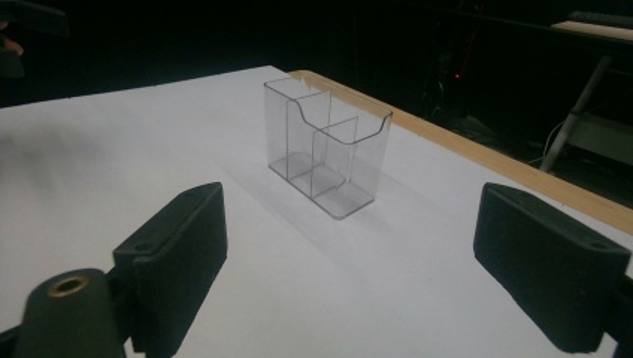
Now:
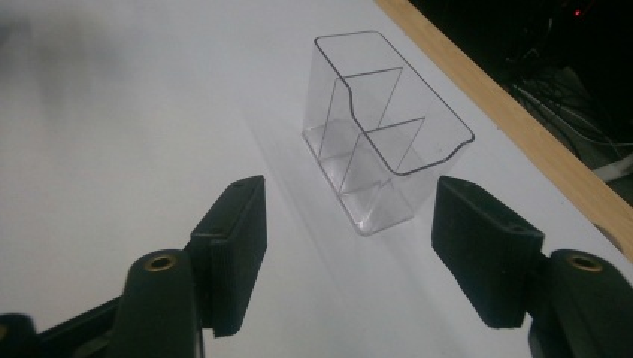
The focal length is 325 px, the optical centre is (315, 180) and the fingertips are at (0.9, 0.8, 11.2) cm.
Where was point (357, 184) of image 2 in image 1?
[322, 188]
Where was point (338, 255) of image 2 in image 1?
[322, 237]
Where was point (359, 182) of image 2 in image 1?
[323, 187]
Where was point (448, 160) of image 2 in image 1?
[381, 130]
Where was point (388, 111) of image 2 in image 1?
[332, 116]
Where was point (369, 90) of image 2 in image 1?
[313, 105]
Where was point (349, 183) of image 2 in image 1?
[316, 189]
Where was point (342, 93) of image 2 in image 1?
[294, 108]
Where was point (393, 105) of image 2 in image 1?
[333, 112]
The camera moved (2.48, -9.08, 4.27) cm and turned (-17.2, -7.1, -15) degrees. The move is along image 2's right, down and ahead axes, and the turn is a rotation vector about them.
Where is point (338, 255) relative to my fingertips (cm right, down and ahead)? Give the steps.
Match in image 1: (322, 237)
Lens distortion: small
With the camera's turn undone = (322, 237) rotated by (17.2, 7.1, 15) degrees = (360, 145)
Disparity in y = 145 - 255 = -110 px
Pixels from centre = 145 - 180 = -35 px
Depth = (focal length * move down - pixels from centre * move ahead) / disparity = (325 * (-9.08) - (-35) * 4.27) / (-110) = (-2951 - (-149.45)) / (-110) = -2801.55 / (-110) = 25.5 cm
Right of the camera = (x - centre x) * depth / focal length = (338 - 315) * 25.5 / 325 = 1.8 cm
Down from the camera = (y - centre y) * depth / focal length = (255 - 180) * 25.5 / 325 = 5.9 cm
From the fingertips = (right, down, depth) - fingertips = (1.8, 5.9, 25.5) - (0.9, 0.8, 11.2) = (0.9, 5.1, 14.3) cm
If I closed now, would that point be between the fingertips? no
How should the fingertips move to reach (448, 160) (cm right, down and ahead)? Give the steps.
Match in image 1: (381, 130)
Lens distortion: small
With the camera's turn undone = (381, 130) rotated by (17.2, 7.1, 15) degrees = (458, 47)
Disparity in y = 47 - 160 = -113 px
Pixels from centre = 47 - 180 = -133 px
Depth = (focal length * move down - pixels from centre * move ahead) / disparity = (325 * (-9.08) - (-133) * 4.27) / (-113) = (-2951 - (-567.91)) / (-113) = -2383.09 / (-113) = 21.1 cm
Right of the camera = (x - centre x) * depth / focal length = (448 - 315) * 21.1 / 325 = 8.6 cm
Down from the camera = (y - centre y) * depth / focal length = (160 - 180) * 21.1 / 325 = -1.3 cm
From the fingertips = (right, down, depth) - fingertips = (8.6, -1.3, 21.1) - (0.9, 0.8, 11.2) = (7.7, -2.1, 9.9) cm
If I closed now, would that point be between the fingertips? no
